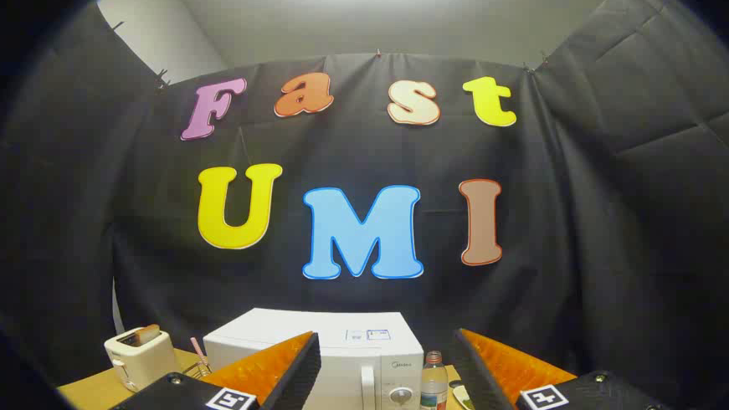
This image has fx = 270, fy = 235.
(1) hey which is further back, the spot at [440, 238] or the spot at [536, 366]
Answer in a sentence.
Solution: Of the spot at [440, 238] and the spot at [536, 366], the one farther from the camera is the spot at [440, 238].
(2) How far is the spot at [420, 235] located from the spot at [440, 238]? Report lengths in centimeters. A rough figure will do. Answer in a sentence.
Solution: The 3D distance between the spot at [420, 235] and the spot at [440, 238] comes to 6 centimetres.
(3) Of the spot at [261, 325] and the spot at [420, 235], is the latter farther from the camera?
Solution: yes
